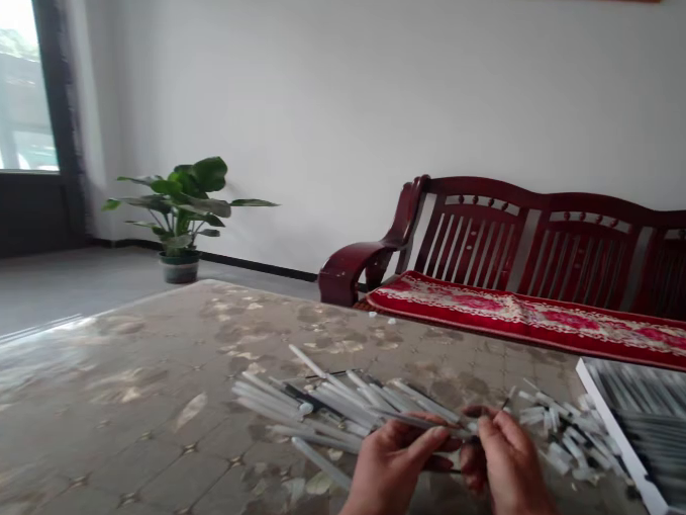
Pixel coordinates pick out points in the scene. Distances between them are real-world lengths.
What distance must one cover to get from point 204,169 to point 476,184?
1305 millimetres

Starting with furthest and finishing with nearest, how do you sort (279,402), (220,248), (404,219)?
(220,248) → (404,219) → (279,402)

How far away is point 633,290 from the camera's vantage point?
108.2 cm

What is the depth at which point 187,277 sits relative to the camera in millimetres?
2115

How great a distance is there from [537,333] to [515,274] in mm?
508

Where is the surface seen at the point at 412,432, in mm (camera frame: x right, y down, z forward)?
(77, 248, 349)

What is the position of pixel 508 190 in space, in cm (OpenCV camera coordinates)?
(74.9, -41.4, 129.9)

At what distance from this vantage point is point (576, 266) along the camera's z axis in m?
1.179

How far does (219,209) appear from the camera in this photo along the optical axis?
1631 millimetres

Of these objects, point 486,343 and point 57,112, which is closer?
point 486,343

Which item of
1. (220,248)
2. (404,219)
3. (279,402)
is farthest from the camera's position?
(220,248)

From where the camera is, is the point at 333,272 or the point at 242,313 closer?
the point at 242,313

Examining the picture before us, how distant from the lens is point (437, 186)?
1428 millimetres

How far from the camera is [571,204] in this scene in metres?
1.171

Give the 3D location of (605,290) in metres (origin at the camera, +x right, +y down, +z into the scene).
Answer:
(1.142, 0.205, 1.135)

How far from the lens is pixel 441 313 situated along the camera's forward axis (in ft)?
3.265

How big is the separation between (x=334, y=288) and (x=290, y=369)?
0.532 metres

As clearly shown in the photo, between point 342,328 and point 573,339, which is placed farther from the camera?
point 573,339

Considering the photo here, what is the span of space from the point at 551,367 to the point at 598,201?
1137 millimetres

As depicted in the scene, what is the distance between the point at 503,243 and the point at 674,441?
1.113m

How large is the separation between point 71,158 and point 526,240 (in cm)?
265.2

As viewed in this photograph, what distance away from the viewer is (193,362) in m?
0.610

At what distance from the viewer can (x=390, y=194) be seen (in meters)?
1.502
